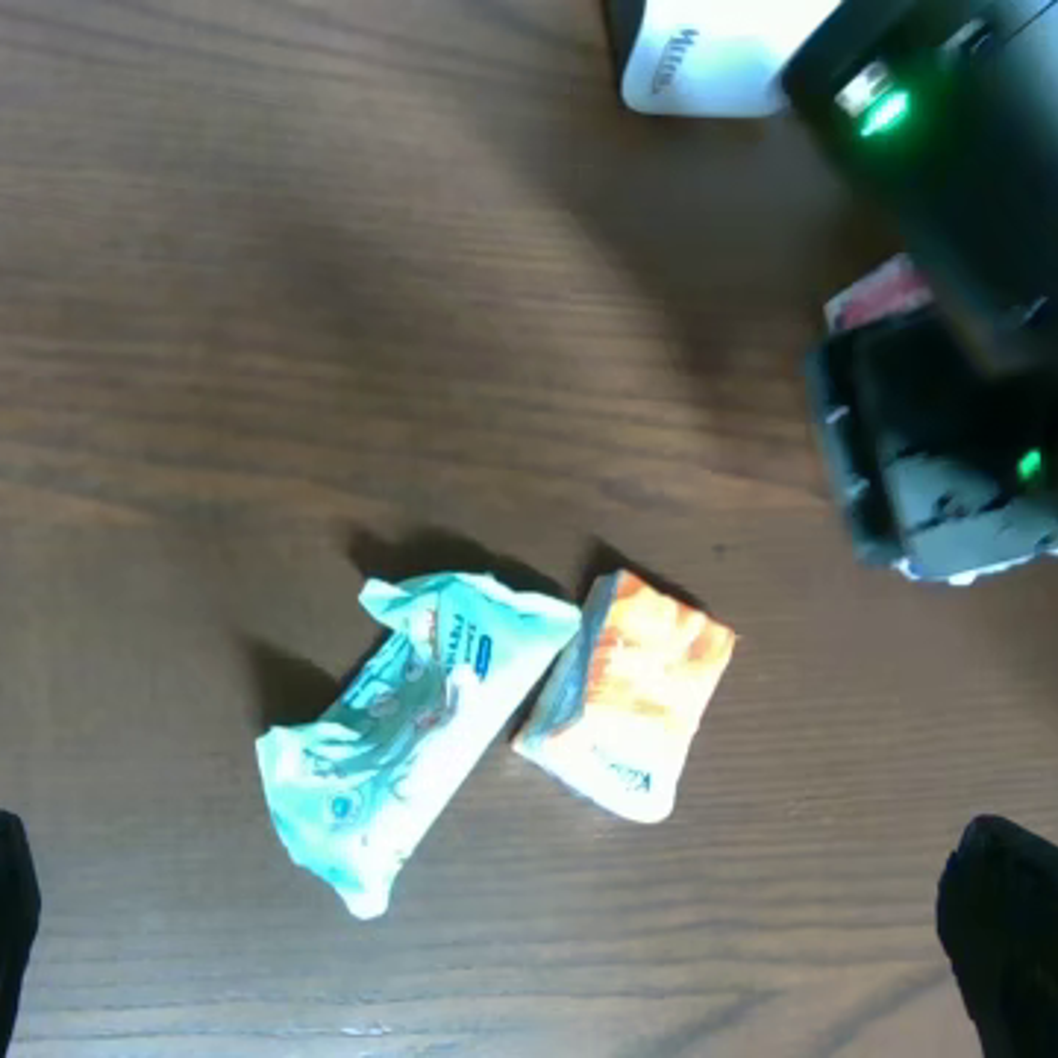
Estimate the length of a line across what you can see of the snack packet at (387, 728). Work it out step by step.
Real span ~ 10.8 cm
Endpoints: (295, 863), (489, 579)
Apparent span = sqrt((489 - 295)**2 + (863 - 579)**2) = 344 px
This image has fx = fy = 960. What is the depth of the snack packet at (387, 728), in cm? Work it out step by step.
Distance = focal length * real span / apparent span = 960 * 10.8 / 344 = 30.1 cm
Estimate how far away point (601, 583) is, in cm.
34.6
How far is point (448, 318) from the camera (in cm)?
38.3
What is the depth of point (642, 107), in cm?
42.4
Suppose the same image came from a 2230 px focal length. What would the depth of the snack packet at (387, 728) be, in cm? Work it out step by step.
Distance = focal length * real span / apparent span = 2230 * 10.8 / 344 = 70.0 cm
